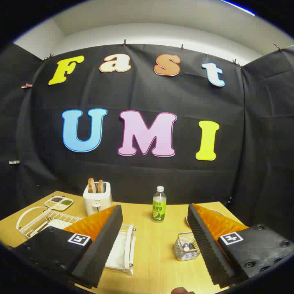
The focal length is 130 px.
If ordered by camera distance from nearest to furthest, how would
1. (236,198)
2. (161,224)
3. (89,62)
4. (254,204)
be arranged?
(161,224) < (254,204) < (89,62) < (236,198)

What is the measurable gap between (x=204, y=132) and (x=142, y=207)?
0.656 meters

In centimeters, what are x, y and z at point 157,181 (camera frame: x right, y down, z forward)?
(6.0, 24.4, 80.7)

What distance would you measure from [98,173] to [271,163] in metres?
1.145

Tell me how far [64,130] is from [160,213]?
0.790 m

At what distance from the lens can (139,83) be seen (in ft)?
2.565

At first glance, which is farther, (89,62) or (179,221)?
(89,62)

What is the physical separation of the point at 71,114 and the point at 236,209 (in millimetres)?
1464

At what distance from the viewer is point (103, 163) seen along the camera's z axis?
2.578ft

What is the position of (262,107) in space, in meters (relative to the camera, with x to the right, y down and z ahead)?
(0.842, -0.353, 0.684)

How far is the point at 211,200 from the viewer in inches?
33.30

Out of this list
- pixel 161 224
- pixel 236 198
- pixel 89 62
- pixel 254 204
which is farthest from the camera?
pixel 236 198

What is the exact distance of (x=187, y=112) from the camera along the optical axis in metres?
0.813

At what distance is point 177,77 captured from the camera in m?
0.796

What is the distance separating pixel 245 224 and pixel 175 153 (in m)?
0.880

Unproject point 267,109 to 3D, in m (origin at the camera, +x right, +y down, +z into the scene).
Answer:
(0.854, -0.324, 0.644)

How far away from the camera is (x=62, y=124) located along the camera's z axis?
2.491 feet

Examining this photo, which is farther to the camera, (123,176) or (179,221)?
(123,176)

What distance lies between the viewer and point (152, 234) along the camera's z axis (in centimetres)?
42.6

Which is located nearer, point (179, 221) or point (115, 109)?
point (179, 221)

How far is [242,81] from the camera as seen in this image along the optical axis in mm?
817

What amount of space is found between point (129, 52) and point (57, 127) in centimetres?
80.2

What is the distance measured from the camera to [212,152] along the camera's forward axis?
2.747 feet
